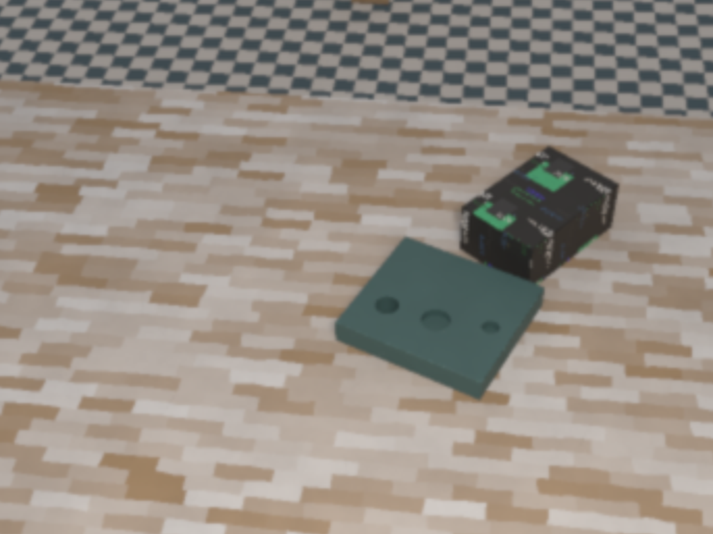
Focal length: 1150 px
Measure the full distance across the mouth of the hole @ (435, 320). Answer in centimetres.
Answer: About 2 centimeters.
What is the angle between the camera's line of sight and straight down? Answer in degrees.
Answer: About 46 degrees.
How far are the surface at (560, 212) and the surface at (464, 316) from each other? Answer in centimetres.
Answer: About 10 centimeters.
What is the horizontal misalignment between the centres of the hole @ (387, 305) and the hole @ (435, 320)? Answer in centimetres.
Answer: About 4 centimeters.
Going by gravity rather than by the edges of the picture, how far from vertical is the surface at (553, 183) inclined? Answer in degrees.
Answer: About 90 degrees.
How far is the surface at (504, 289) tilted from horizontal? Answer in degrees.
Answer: About 0 degrees.
